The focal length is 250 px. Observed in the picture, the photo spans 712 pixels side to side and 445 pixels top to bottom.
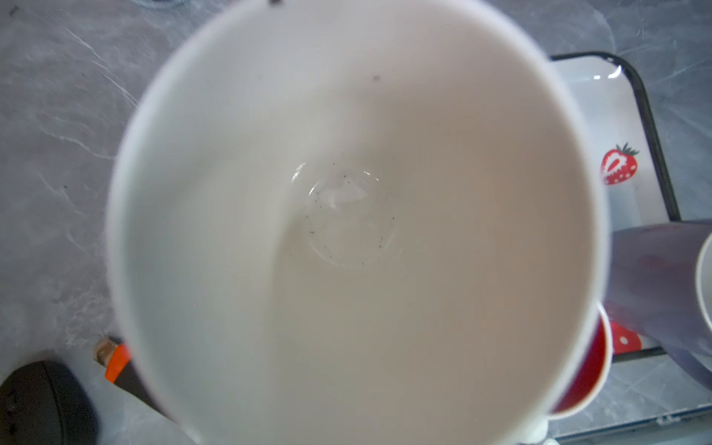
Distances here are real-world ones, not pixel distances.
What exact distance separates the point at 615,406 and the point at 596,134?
23.8 cm

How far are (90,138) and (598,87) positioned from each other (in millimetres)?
514

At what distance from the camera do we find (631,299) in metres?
0.19

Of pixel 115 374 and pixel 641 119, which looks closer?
pixel 115 374

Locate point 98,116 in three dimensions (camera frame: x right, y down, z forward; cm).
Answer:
(-25.3, -9.6, 25.3)

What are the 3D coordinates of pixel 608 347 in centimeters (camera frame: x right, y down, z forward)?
(15.5, 7.2, 14.8)

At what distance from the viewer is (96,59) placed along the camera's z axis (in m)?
0.26

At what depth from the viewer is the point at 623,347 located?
0.22 m

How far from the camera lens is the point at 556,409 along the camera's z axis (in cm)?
14.7

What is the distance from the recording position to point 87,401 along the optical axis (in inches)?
8.73

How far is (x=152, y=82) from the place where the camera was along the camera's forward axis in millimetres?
257

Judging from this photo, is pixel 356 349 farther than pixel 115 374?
No

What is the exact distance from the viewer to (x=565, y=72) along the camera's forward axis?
24.9 centimetres

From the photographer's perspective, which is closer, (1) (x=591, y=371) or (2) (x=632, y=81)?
(1) (x=591, y=371)

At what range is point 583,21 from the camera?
268mm

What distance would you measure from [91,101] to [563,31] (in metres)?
0.50

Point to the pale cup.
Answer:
(355, 270)

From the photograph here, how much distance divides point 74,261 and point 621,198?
0.53 metres
